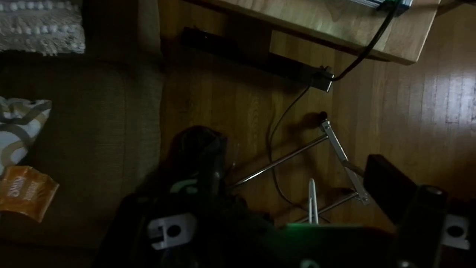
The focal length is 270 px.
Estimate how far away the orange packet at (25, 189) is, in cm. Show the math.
Actual size: about 12.9 cm
Edges: (15, 212), (35, 170)
Size in pixels = sqrt((35 - 15)^2 + (212 - 170)^2) = 47 px
Distance = focal length * actual size / size in pixels = 270 * 12.9 / 47 = 74.1 cm
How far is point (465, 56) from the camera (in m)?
1.109
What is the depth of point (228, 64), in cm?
117.3
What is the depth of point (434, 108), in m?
1.133
